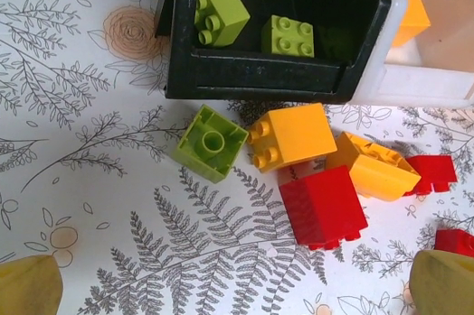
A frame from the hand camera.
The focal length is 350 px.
To put the red block @ (323,205) at the image centre by turning the camera, should the camera turn right or left?
Options: right | left
right
To slide the red block @ (323,205) away from the centre of the photo, which side of it should you push on, left or right?
Options: right | left
left
Which side of the green brick @ (212,143) is the yellow brick @ (290,137) on, left or right?
Options: right | left
right
For the green brick @ (212,143) to have a larger x coordinate than the yellow brick @ (290,137), which way must the x-axis increase across the image: left or right?
Options: right | left
left
